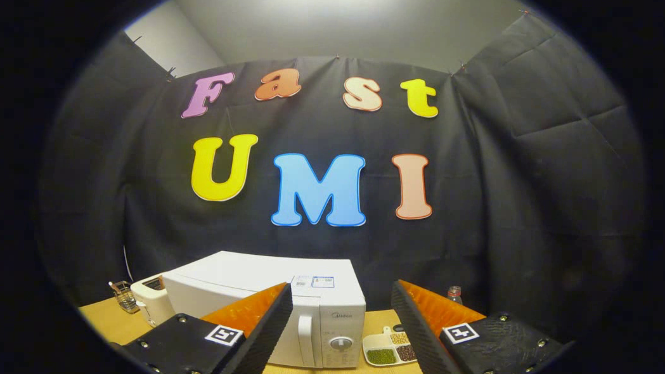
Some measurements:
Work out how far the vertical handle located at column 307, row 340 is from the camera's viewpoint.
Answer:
22.1cm
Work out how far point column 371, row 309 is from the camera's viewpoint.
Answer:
61.6cm
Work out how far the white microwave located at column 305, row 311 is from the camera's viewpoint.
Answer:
24.8cm
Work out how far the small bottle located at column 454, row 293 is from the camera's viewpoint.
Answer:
30.3cm
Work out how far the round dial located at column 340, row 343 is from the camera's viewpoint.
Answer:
23.9cm
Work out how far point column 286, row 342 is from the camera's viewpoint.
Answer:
23.9cm
